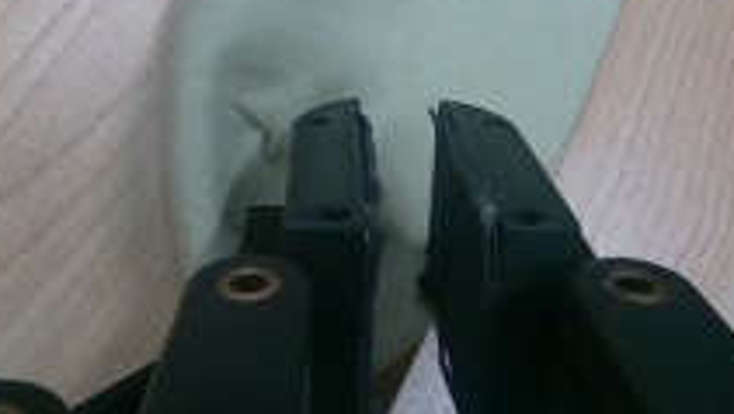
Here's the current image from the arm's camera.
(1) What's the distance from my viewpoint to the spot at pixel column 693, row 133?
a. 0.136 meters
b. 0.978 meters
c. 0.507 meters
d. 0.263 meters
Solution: a.
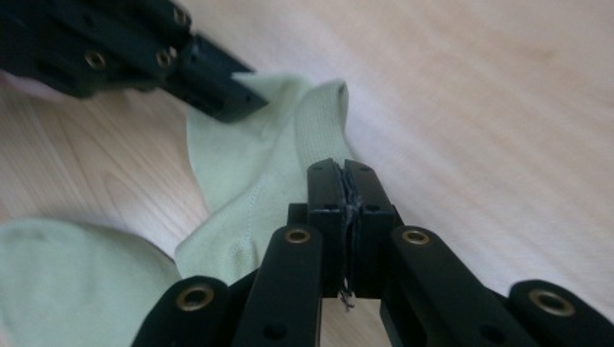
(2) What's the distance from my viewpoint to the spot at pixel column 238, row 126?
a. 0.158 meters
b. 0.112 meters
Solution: a.
